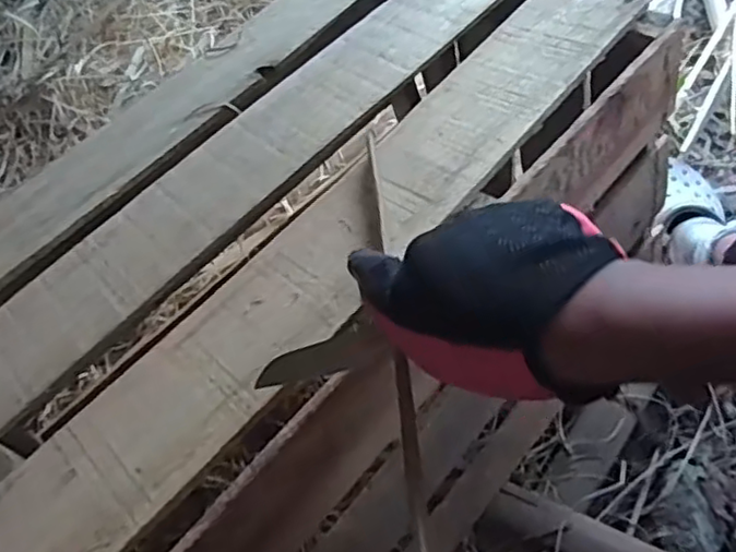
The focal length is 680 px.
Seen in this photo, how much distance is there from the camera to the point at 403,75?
0.524 meters

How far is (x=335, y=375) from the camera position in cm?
38.9

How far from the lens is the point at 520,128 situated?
458 millimetres

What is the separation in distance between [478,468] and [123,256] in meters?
0.352

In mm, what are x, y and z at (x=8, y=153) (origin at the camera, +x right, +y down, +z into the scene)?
(-497, -174, 944)

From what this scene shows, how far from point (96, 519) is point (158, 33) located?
926 mm

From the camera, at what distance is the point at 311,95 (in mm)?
534

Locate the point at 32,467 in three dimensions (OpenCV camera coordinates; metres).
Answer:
(-0.185, 0.102, 0.407)

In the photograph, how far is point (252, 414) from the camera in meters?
0.388

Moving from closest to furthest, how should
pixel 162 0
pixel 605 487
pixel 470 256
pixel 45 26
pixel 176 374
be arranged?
1. pixel 470 256
2. pixel 176 374
3. pixel 605 487
4. pixel 45 26
5. pixel 162 0

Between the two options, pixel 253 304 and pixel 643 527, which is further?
pixel 643 527

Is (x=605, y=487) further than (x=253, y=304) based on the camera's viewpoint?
Yes

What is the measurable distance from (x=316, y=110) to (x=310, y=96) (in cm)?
1.8

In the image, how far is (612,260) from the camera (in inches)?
12.03

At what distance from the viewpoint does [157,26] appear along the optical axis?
110.8 cm

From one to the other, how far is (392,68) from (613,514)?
51.3cm

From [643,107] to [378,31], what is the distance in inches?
9.03

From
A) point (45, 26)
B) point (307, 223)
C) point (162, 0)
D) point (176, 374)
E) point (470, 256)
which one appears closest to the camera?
point (470, 256)

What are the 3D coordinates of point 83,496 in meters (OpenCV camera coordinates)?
(-0.148, 0.112, 0.387)

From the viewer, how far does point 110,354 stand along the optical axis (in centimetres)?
81.3

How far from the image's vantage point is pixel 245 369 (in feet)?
1.343

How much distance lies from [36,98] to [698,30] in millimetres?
1042

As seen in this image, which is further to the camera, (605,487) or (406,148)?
(605,487)
